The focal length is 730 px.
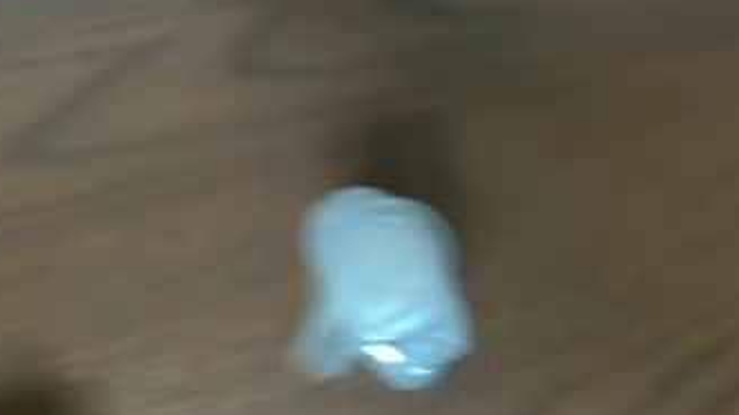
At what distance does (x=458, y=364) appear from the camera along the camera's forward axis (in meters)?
0.362

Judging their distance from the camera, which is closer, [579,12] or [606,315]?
[606,315]

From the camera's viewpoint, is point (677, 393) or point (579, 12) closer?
point (677, 393)

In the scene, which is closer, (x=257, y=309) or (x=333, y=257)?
(x=333, y=257)

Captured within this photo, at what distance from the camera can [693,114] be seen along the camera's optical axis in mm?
388

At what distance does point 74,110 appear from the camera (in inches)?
15.69

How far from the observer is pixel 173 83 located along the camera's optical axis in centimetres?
40.0

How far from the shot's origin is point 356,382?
361mm

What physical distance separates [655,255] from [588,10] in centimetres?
13.6

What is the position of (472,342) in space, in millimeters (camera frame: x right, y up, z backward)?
(51, -68, -364)

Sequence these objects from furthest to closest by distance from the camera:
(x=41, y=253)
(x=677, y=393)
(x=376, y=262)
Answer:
(x=41, y=253) → (x=677, y=393) → (x=376, y=262)

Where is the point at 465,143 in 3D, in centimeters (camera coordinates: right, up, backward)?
(5.0, 3.3, -38.8)

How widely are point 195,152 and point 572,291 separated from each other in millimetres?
210

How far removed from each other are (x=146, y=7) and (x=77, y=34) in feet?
0.141

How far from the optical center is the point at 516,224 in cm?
37.7

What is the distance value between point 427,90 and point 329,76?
5.4 centimetres

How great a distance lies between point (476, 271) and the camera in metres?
0.372

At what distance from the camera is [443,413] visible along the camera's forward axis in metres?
0.357

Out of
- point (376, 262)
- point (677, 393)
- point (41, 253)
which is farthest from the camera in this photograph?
point (41, 253)

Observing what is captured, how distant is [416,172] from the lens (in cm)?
38.5

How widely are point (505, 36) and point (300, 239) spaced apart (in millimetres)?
156

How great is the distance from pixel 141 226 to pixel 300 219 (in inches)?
3.38

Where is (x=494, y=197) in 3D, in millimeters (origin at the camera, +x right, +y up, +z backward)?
(64, 5, -381)
